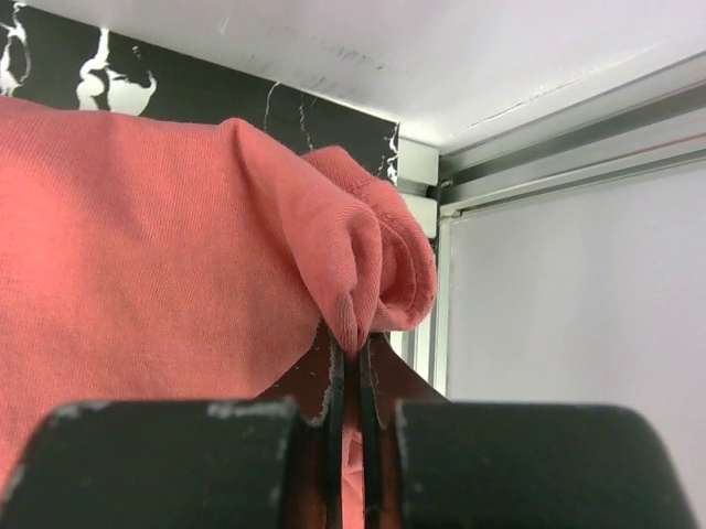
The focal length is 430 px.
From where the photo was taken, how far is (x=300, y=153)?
0.604 feet

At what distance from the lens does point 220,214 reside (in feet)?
0.463

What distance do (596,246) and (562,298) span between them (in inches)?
1.04

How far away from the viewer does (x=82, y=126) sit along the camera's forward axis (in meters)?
0.128

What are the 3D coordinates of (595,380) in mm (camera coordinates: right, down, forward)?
(96, 45, 174)

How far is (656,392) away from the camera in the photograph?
0.155 m

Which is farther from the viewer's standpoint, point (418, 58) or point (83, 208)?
point (418, 58)

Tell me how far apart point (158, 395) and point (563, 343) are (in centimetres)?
16.1

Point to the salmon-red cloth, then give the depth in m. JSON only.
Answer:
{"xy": [166, 243], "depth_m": 0.135}

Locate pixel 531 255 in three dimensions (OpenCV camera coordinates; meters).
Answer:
(0.082, -0.007, 0.205)

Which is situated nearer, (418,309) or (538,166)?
(418,309)

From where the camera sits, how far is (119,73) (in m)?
0.150

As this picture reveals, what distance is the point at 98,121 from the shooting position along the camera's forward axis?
13.1 centimetres

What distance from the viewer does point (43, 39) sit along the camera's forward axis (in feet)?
0.458

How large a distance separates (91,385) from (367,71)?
14.4 centimetres

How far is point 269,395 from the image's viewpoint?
0.274ft

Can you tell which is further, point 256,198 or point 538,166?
point 538,166

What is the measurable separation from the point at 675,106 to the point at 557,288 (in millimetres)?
81
